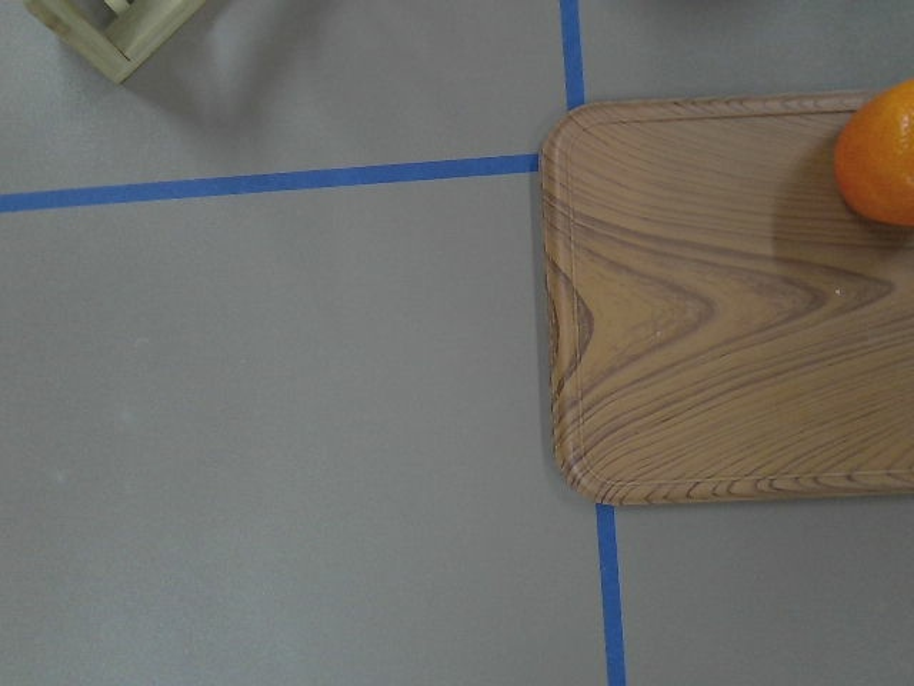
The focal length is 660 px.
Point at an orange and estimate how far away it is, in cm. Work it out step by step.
Position in the image: (879, 155)
Edges: (874, 96), (874, 220)
Size in pixels = 220 - 96 = 124 px
Physical size ≈ 6.0 cm
Distance from the camera = focal length · physical size / size in pixels = 660 · 6.0 / 124 = 31.9 cm
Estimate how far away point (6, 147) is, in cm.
37.4
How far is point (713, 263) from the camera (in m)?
0.35
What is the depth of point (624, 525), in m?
0.36
